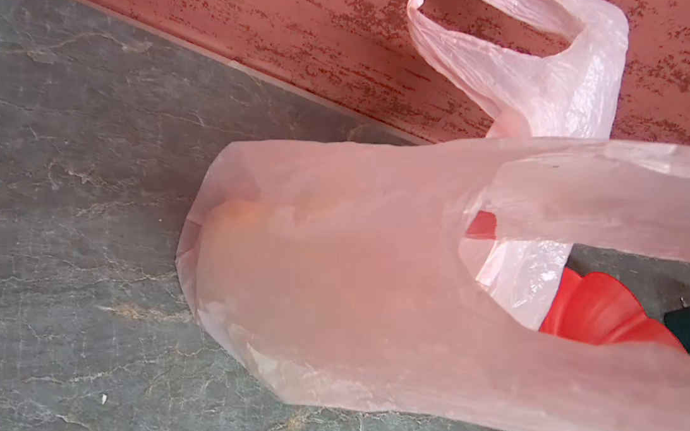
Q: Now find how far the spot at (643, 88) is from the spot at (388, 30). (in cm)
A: 28.5 cm
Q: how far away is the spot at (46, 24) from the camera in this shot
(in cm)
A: 39.6 cm
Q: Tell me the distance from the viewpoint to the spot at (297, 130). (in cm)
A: 50.3 cm
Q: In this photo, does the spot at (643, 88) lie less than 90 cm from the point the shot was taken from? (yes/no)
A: yes
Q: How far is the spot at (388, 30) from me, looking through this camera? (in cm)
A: 49.5 cm
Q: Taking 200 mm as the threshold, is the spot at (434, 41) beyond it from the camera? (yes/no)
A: yes
